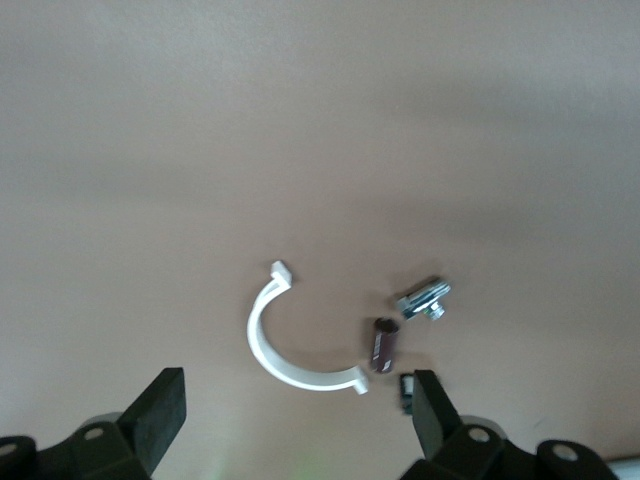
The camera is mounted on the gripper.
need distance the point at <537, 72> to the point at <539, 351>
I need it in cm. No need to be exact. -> 32 cm
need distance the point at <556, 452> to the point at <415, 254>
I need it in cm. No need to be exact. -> 33 cm
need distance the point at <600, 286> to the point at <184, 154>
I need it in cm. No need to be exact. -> 47 cm
